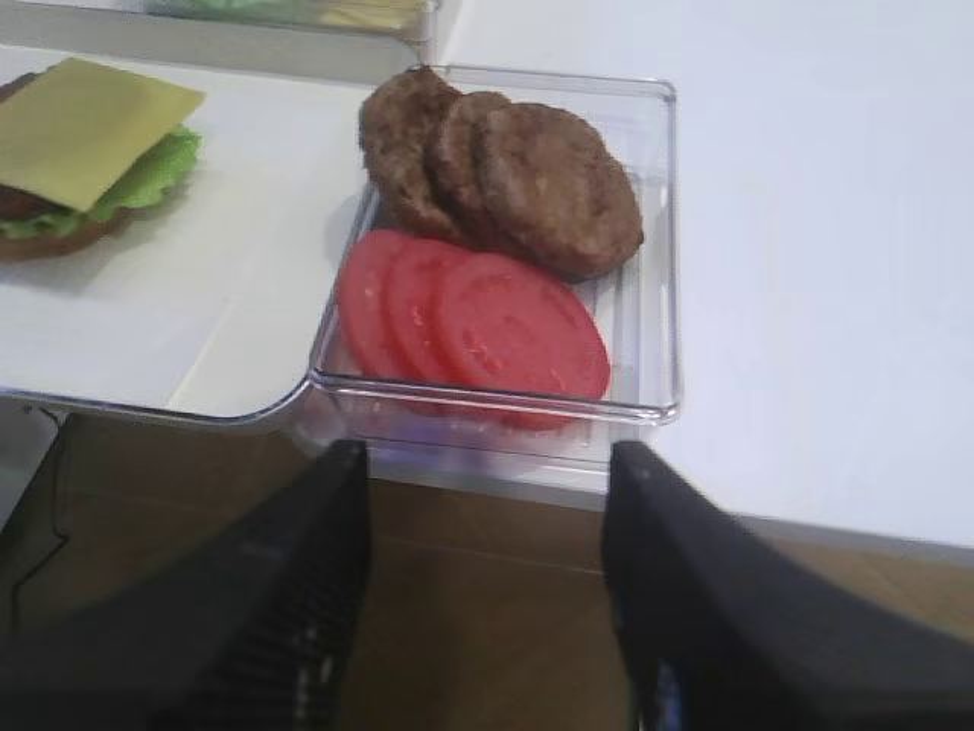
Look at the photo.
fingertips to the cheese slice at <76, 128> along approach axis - 249 mm
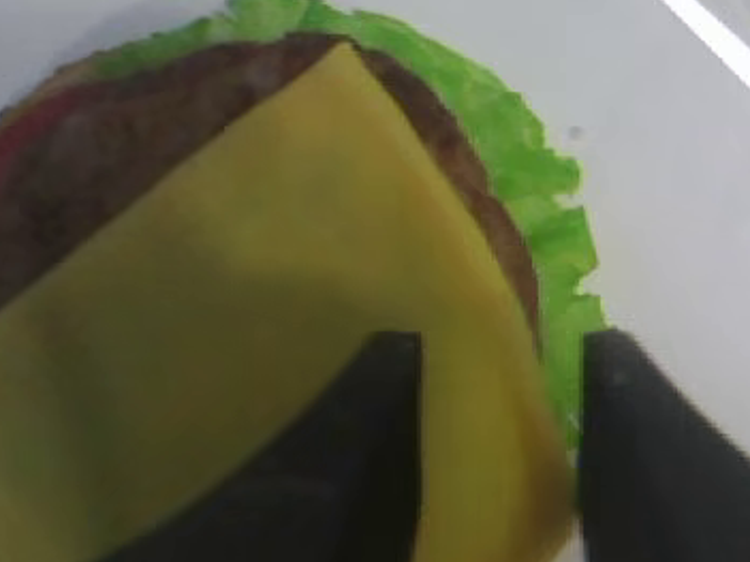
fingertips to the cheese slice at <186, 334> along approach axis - 36 mm
